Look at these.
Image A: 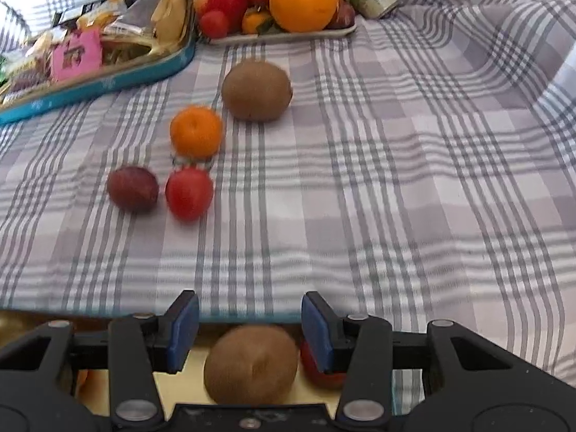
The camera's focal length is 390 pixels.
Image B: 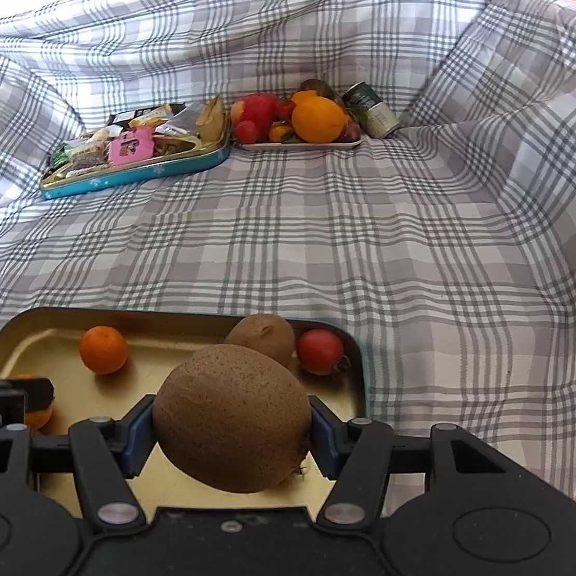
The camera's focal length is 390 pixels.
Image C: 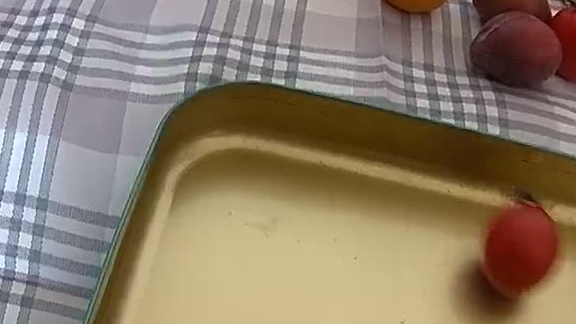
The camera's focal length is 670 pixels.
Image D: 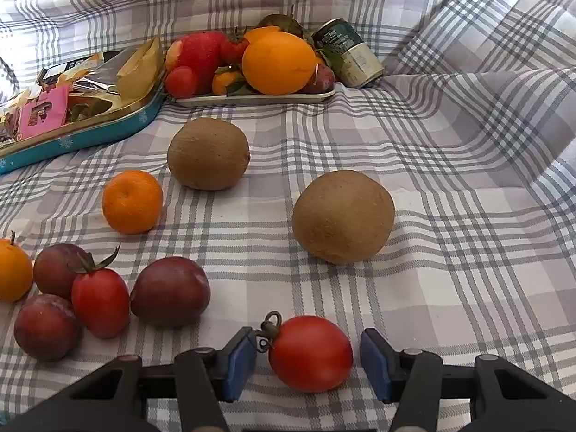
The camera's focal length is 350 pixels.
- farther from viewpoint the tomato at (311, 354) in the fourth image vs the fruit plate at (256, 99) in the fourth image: fruit plate
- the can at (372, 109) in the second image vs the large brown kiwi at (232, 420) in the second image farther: can
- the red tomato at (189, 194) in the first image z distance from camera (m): 0.26
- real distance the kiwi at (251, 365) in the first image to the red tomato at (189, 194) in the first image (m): 0.12
